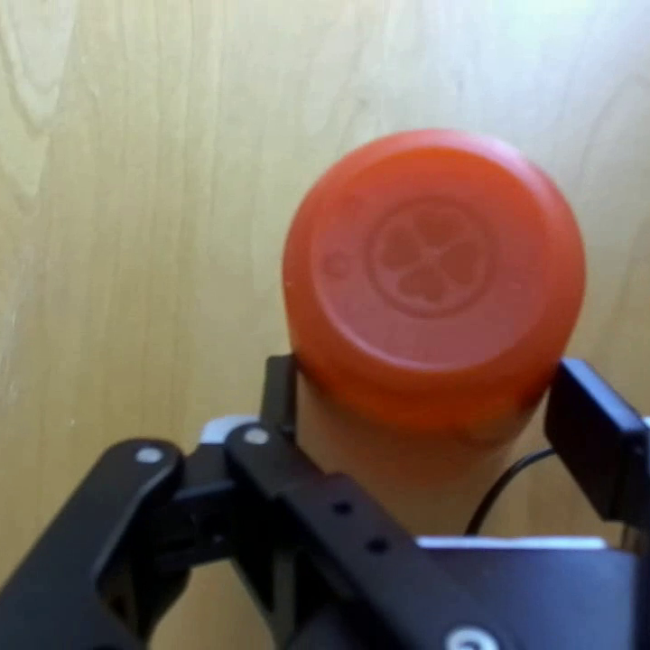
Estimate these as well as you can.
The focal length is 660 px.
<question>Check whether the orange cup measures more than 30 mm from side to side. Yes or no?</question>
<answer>yes</answer>
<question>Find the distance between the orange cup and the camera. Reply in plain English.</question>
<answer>Close to 139 mm.</answer>
